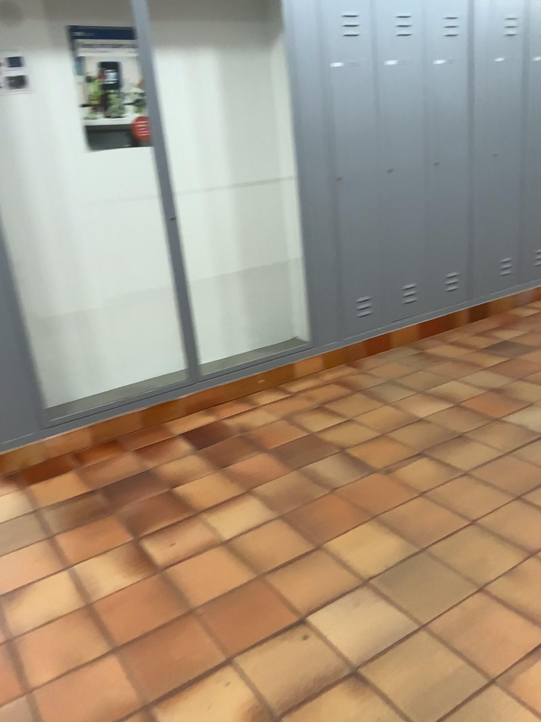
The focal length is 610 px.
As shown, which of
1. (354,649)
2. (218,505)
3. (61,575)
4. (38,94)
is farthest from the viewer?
(38,94)

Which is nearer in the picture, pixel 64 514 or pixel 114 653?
pixel 114 653

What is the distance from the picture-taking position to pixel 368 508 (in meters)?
2.38

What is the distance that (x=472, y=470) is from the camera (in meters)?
2.57

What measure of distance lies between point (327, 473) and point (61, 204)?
6.45ft

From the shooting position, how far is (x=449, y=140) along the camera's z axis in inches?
163

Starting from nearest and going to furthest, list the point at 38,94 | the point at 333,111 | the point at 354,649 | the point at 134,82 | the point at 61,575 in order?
the point at 354,649 → the point at 61,575 → the point at 38,94 → the point at 134,82 → the point at 333,111

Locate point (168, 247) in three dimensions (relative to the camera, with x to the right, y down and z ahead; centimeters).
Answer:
(-59, -66, 357)

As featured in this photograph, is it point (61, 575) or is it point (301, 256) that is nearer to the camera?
point (61, 575)

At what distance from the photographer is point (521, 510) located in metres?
2.27

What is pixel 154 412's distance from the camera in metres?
3.44

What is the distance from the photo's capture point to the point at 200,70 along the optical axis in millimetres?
3472

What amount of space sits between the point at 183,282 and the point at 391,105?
5.61 ft

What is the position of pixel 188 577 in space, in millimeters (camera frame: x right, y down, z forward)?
(-278, 741, 2105)

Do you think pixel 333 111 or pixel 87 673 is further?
pixel 333 111

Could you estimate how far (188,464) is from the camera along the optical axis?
2872 mm

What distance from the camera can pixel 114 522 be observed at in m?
2.48

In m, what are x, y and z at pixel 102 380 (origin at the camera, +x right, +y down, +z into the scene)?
(-0.98, 0.12, 3.57)

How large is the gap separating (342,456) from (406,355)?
1.37 metres

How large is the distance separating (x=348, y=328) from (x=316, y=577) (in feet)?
7.35

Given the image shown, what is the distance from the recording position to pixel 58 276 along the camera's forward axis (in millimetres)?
3305

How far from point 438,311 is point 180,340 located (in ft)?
6.34

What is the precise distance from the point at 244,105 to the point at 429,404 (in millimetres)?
2055
